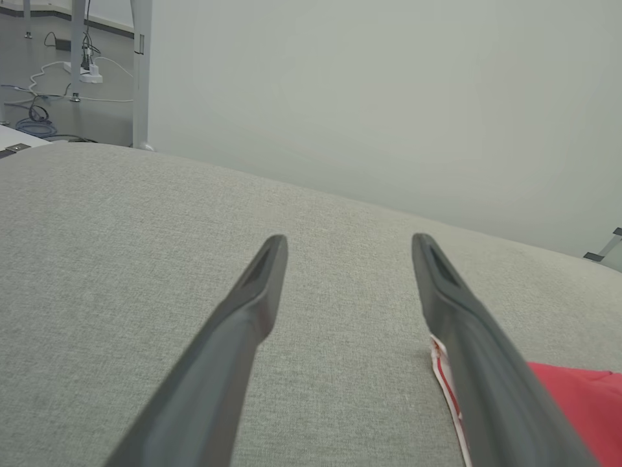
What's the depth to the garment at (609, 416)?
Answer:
210 millimetres
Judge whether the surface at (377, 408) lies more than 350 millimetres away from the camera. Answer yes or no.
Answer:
No
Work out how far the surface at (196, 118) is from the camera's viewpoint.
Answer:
663 millimetres
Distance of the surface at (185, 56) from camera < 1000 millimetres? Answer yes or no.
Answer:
Yes
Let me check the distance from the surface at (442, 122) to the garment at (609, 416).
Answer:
563 millimetres
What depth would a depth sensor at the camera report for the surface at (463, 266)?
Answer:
395 millimetres
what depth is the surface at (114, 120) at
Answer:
1337 millimetres
